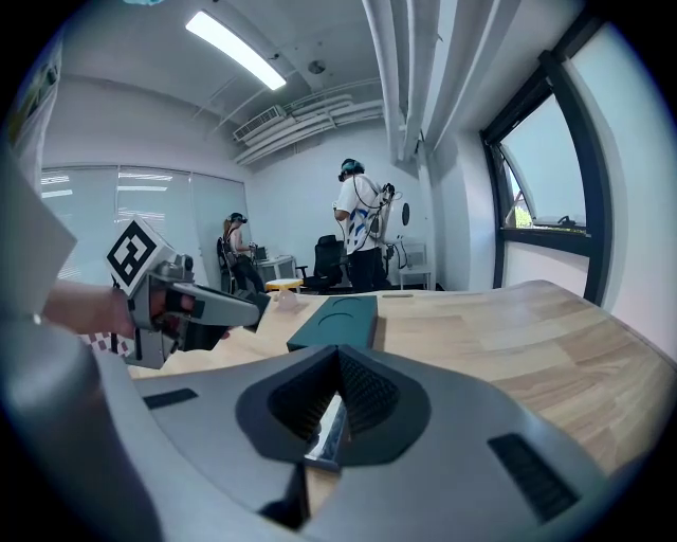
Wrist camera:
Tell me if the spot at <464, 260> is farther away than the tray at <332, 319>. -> Yes.
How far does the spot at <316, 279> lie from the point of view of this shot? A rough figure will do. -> 2.28 m.
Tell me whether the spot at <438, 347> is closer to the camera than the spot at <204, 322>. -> No.
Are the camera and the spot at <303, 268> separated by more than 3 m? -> No.
